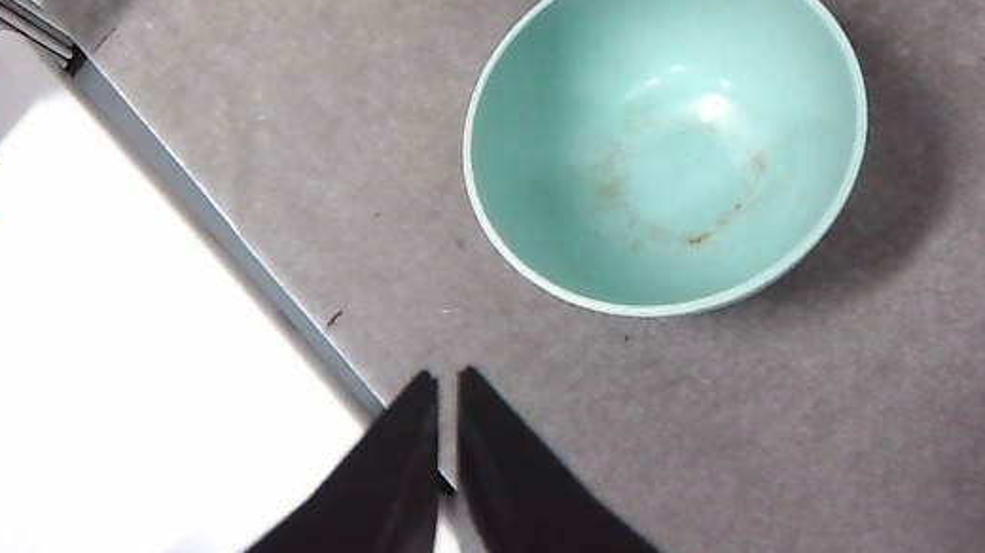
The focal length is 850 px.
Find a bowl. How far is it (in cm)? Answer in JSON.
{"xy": [665, 142], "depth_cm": 31.3}
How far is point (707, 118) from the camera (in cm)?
30.8
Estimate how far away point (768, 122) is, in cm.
29.0
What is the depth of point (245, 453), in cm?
33.9
